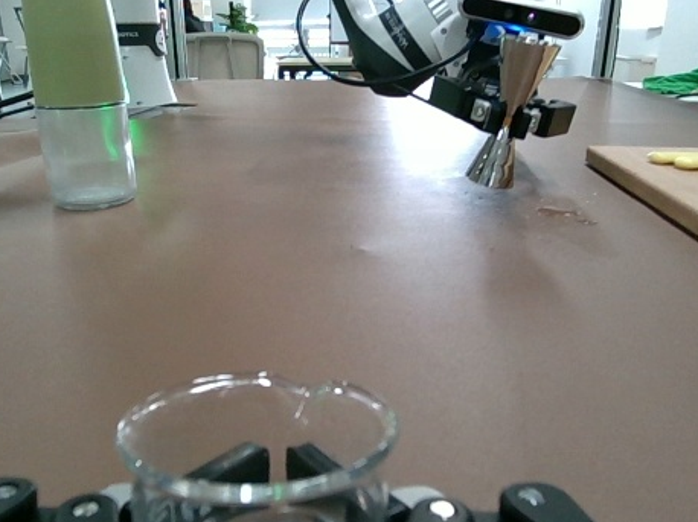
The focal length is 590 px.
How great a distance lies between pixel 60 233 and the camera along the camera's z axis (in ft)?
1.37

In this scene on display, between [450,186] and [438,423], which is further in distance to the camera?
[450,186]

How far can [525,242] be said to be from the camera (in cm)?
40.4

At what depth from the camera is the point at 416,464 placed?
201mm

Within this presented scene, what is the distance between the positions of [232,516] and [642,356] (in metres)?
0.22

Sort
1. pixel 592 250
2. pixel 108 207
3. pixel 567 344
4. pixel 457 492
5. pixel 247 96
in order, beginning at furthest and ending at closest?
1. pixel 247 96
2. pixel 108 207
3. pixel 592 250
4. pixel 567 344
5. pixel 457 492

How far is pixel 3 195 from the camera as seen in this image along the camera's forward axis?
1.685ft

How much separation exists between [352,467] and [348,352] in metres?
0.15

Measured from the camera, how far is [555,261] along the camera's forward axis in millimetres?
371

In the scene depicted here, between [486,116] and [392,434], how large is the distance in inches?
16.23

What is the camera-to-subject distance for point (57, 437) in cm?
21.0

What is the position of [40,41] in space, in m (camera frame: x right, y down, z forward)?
(-0.233, -0.166, 0.428)

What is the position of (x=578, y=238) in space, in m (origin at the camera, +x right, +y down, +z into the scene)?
(0.157, -0.016, 0.410)

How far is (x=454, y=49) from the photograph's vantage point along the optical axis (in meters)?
0.60

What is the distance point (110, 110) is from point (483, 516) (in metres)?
0.45

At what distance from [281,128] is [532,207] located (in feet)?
1.51

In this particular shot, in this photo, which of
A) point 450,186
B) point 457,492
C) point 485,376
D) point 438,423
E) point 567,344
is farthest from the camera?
point 450,186

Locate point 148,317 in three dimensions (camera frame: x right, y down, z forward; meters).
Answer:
(-0.102, 0.029, 0.297)

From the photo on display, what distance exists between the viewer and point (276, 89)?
139.9cm

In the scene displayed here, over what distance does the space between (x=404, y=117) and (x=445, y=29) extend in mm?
326

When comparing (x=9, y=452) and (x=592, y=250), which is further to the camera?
(x=592, y=250)

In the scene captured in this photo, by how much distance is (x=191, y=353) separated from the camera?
26.6 cm

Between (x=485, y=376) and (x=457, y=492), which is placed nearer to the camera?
(x=457, y=492)
